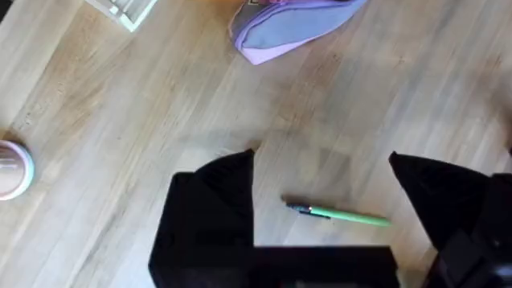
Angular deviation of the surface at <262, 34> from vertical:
18 degrees
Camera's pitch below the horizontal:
87 degrees
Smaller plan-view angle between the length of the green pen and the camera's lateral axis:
10 degrees
